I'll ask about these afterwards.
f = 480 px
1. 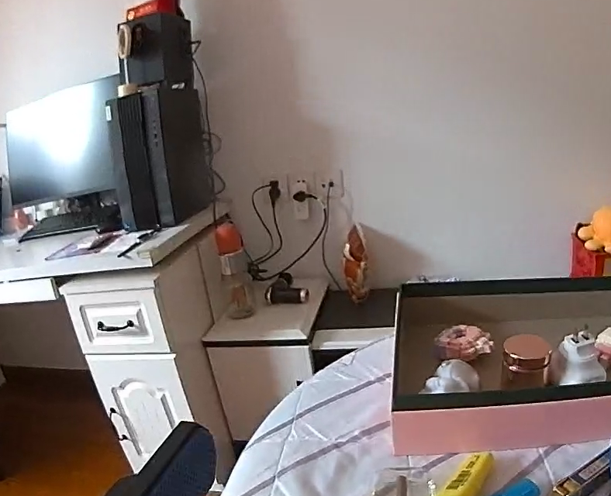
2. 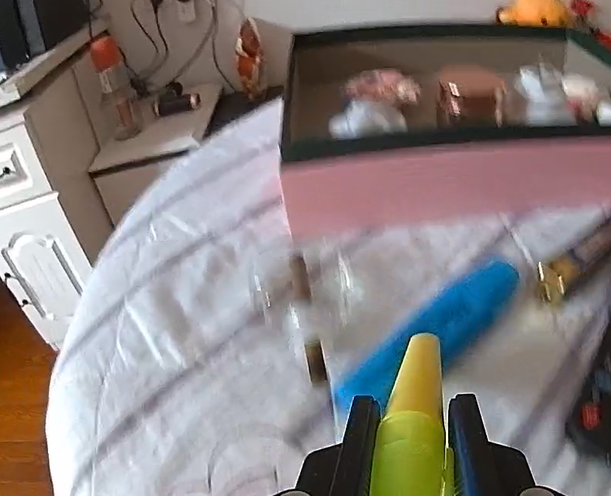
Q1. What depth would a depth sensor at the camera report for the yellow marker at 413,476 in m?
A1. 0.09 m

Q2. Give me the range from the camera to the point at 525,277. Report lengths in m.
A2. 0.22 m

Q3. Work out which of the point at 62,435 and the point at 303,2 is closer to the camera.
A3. The point at 62,435

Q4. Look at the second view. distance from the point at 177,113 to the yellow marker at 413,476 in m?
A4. 1.21 m

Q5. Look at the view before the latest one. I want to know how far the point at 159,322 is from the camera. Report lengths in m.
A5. 1.07 m

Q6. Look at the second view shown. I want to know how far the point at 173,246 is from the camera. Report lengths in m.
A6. 0.27 m

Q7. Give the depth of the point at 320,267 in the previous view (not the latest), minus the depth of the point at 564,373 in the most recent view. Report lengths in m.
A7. 1.35 m

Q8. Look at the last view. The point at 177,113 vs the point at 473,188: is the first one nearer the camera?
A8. No

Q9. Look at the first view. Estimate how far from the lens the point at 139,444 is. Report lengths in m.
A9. 1.21 m

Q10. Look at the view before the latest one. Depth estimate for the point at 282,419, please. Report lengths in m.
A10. 0.42 m

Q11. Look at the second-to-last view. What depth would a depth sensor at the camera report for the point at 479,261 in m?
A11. 1.42 m

